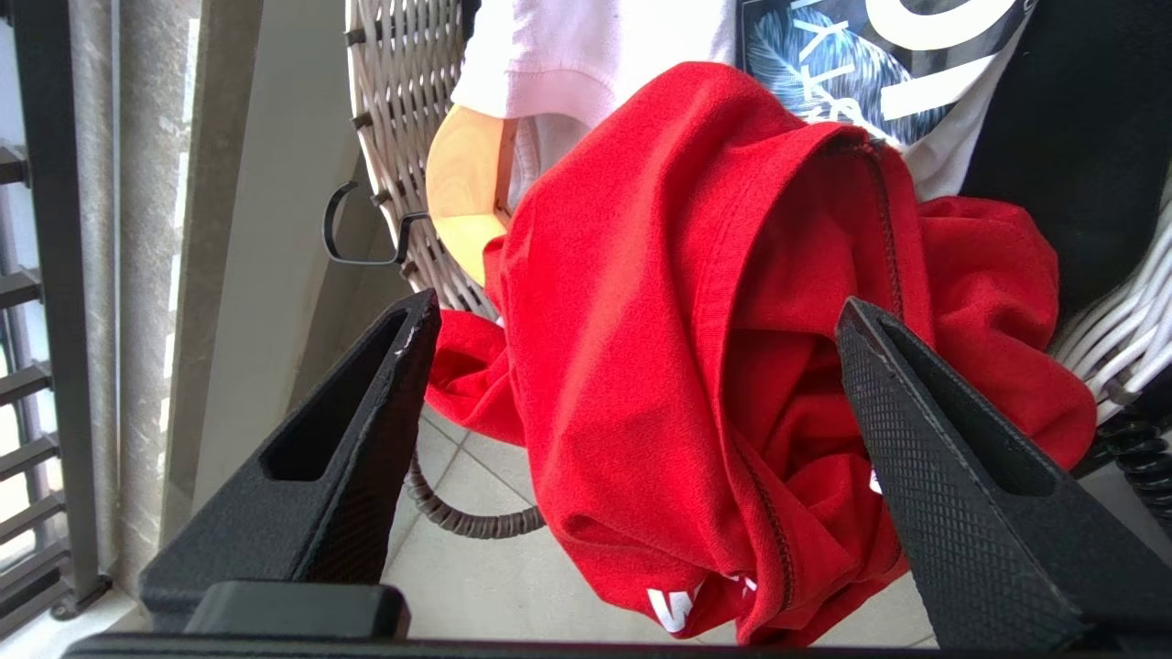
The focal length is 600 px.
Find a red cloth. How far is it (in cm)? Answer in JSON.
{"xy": [721, 216], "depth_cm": 17.7}
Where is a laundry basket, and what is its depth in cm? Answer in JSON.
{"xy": [405, 33], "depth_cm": 28.8}
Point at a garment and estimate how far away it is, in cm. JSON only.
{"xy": [1072, 152], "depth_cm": 19.5}
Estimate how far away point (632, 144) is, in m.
0.193
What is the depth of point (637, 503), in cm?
19.1
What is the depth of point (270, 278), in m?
0.645
